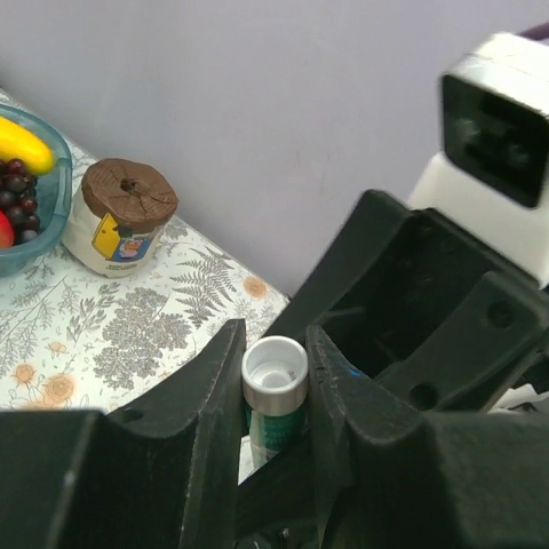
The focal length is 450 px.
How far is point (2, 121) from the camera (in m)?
0.54
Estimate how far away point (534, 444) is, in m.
0.03
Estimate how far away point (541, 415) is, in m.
0.03
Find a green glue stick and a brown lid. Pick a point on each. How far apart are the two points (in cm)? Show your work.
Green glue stick: pixel (275, 363), depth ≈ 13.2 cm
Brown lid: pixel (127, 189), depth ≈ 55.5 cm
Gap across the image ≈ 23.2 cm
Depth gap = 55.5 − 13.2 = 42.3 cm
Distance = √(gap across the image² + depth gap²) = √(23.2² + 42.3²) = 48.2 cm
